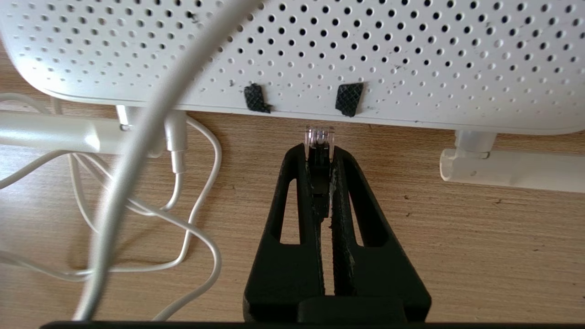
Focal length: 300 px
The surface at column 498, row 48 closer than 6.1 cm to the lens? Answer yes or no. No
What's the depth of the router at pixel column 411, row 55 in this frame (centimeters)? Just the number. 9.5
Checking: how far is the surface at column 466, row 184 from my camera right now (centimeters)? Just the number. 15.4
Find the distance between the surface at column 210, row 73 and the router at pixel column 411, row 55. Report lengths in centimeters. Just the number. 6.7
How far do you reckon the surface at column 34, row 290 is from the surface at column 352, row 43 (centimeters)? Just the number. 26.7
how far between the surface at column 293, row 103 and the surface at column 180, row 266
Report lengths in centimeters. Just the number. 14.4
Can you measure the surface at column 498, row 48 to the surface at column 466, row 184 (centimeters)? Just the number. 8.1
